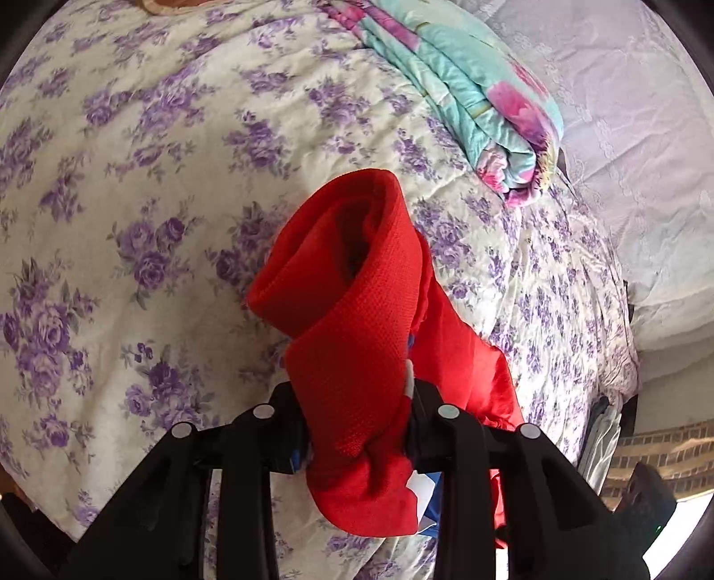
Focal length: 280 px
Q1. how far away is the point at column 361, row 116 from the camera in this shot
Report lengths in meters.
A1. Approx. 0.222 m.

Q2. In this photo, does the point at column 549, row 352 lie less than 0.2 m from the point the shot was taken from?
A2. No.

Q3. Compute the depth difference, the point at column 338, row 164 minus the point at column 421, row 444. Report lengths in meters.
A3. Approx. 0.127 m.

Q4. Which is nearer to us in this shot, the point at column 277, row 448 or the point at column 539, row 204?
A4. The point at column 277, row 448.

